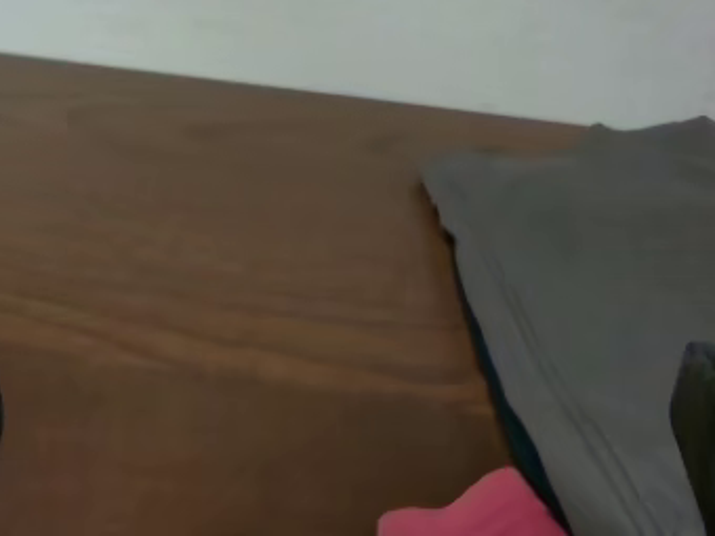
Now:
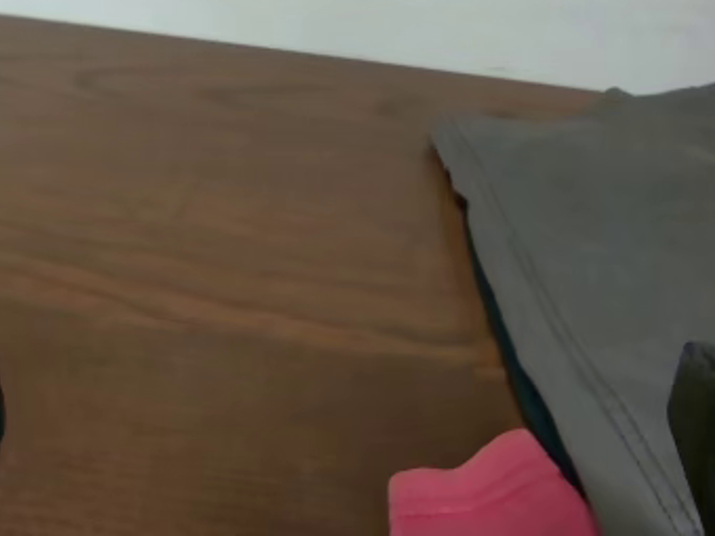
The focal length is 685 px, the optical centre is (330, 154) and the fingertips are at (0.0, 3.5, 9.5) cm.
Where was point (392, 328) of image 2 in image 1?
[380, 366]
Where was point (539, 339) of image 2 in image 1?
[525, 375]
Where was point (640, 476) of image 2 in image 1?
[623, 513]
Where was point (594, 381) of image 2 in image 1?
[579, 418]
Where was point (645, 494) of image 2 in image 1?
[628, 529]
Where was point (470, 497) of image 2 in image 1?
[458, 533]
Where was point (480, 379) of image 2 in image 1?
[467, 416]
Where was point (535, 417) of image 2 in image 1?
[522, 453]
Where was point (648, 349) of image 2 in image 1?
[633, 385]
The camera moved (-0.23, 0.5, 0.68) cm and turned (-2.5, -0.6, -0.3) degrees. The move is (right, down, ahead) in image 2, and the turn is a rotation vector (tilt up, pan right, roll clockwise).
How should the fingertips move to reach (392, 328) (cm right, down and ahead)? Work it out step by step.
In image 1: (380, 366)
Lens distortion: small
Without the rotation = (380, 366) rotated by (2.5, 0.6, 0.3) degrees = (386, 334)
Parallax in x = 386 − 392 = -6 px, too small to triangulate
Estimated depth ≈ 33.7 cm
Right of the camera = (x − centre x) × depth ÷ focal length = (392 − 330) × 33.7 ÷ 685 = 3.1 cm
Down from the camera = (y − centre y) × depth ÷ focal length = (328 − 154) × 33.7 ÷ 685 = 8.6 cm
Offset = (right, down, depth) − fingertips = (3.1, 8.6, 33.7) − (0.0, 3.5, 9.5) = (3.1, 5.1, 24.2) cm
Between the fingers? no
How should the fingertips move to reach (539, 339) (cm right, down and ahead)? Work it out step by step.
In image 1: (525, 375)
Lens distortion: small
Without the rotation = (525, 375) rotated by (2.5, 0.6, 0.3) degrees = (529, 344)
Parallax in x = 529 − 539 = -10 px
Pixels from centre = 529 − 330 = 199 px
Depth = (focal length × move right − pixels from centre × move ahead) ÷ parallax = (685 × (-0.23) − 199 × 0.68) ÷ (-10) = (-157.55 − 135.32) ÷ (-10) = -292.87 ÷ (-10) = 29.3 cm
Right of the camera = (x − centre x) × depth ÷ focal length = (539 − 330) × 29.3 ÷ 685 = 8.9 cm
Down from the camera = (y − centre y) × depth ÷ focal length = (339 − 154) × 29.3 ÷ 685 = 7.9 cm
Offset = (right, down, depth) − fingertips = (8.9, 7.9, 29.3) − (0.0, 3.5, 9.5) = (8.9, 4.4, 19.8) cm
Between the fingers? no
